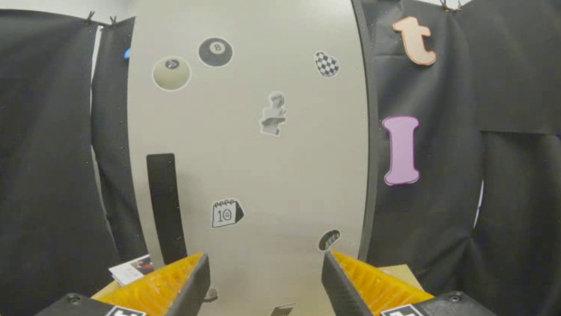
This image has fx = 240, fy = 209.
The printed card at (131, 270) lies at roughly 0.587 meters from the camera.
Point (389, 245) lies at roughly 0.834 meters from the camera.
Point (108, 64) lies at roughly 0.825 meters from the camera.
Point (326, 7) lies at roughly 0.290 meters from the camera.
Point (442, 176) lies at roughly 0.775 meters from the camera.
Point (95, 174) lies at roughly 0.843 meters from the camera.
